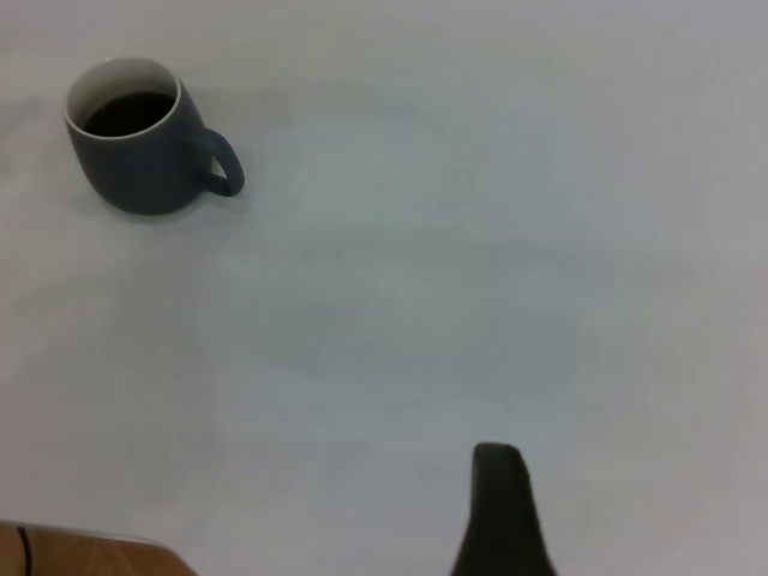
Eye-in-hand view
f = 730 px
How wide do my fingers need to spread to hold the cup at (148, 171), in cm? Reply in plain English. The span of the cup at (148, 171) from edge to edge is 9.4 centimeters.
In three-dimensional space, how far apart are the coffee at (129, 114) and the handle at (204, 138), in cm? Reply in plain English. Between the coffee at (129, 114) and the handle at (204, 138), the distance is 6.7 centimeters.
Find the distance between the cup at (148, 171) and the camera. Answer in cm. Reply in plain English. From the look of it, the cup at (148, 171) is 52.2 centimeters from the camera.
